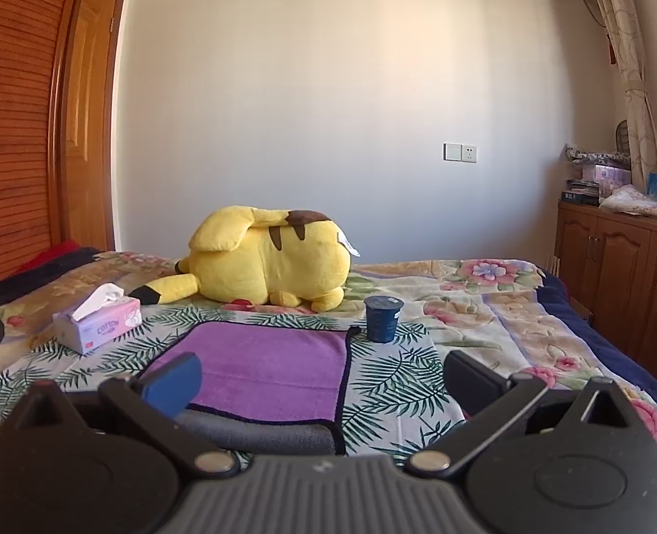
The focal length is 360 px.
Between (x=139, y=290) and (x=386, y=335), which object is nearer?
(x=386, y=335)

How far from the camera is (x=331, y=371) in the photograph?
19.83 inches

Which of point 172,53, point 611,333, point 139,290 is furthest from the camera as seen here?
point 172,53

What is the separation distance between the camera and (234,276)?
785mm

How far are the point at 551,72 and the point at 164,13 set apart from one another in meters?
2.145

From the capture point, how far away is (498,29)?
4.759 feet

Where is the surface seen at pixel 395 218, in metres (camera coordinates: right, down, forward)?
(0.328, -0.234, 1.760)

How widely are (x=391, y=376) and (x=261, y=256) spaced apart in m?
0.429

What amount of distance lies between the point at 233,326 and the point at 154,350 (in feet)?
0.507

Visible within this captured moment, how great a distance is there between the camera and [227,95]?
1.674 m

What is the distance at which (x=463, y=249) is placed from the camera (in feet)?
5.765

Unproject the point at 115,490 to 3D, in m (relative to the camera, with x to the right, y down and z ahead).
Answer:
(-0.034, 0.035, 0.043)

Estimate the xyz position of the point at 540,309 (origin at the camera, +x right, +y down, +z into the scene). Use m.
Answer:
(0.524, 0.104, 0.796)

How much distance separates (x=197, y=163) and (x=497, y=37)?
1.699 meters

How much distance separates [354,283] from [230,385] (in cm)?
55.7

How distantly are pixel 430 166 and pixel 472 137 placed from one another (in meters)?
0.265

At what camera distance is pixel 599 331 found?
4.029ft

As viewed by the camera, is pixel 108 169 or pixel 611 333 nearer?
pixel 611 333

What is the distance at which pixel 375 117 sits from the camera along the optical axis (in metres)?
1.646

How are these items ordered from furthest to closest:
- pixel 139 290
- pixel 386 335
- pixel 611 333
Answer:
pixel 611 333
pixel 139 290
pixel 386 335

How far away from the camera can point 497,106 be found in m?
1.562

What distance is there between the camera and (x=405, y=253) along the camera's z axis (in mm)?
1794

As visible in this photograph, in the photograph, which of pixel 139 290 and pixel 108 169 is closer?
pixel 139 290
